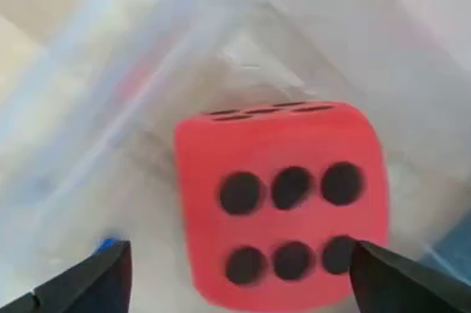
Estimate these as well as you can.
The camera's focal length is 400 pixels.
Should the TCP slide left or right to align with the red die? right
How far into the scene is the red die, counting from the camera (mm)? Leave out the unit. 151
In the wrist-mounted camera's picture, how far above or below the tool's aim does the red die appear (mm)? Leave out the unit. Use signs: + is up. 11
